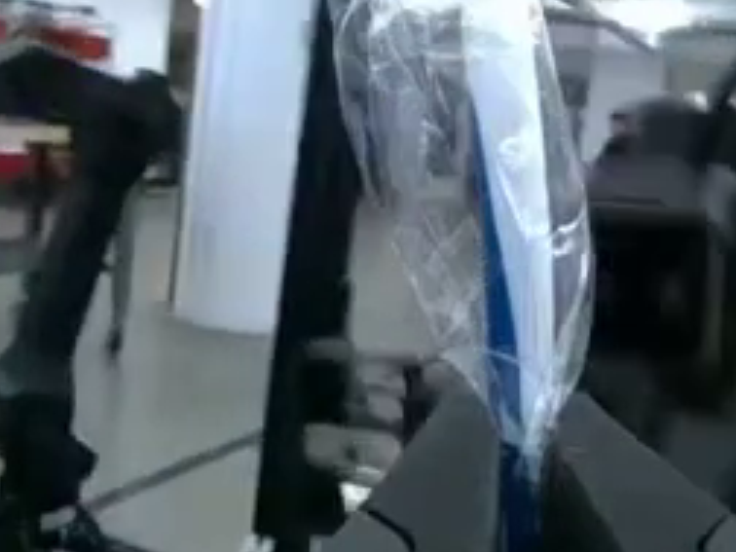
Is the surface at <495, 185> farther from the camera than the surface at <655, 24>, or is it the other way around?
the surface at <655, 24>
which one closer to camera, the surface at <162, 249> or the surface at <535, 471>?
the surface at <535, 471>
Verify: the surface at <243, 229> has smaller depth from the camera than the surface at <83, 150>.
no
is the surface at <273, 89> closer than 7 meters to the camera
yes
